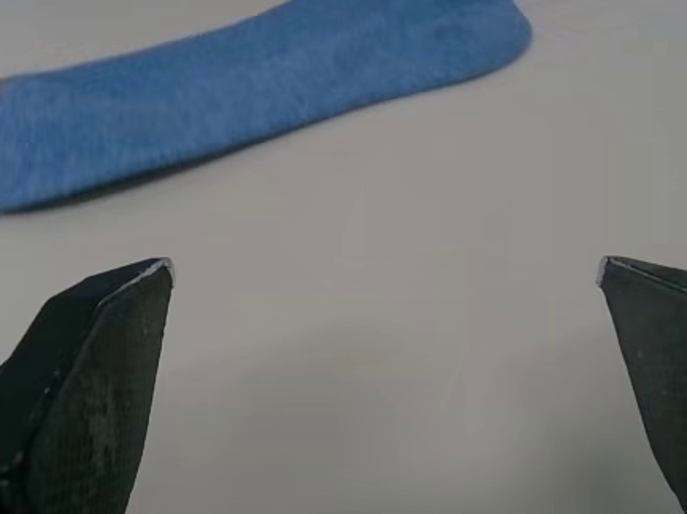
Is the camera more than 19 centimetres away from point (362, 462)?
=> nope
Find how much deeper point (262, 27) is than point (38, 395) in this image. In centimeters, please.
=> 18.4 centimetres behind.
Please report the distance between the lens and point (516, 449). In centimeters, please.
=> 10.6 centimetres, roughly.
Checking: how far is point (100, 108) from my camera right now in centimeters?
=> Estimated at 21.3 centimetres.
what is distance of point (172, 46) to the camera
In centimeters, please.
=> 24.3 centimetres, roughly.
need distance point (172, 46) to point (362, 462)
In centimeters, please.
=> Roughly 19.2 centimetres.
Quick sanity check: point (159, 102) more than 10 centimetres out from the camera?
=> yep
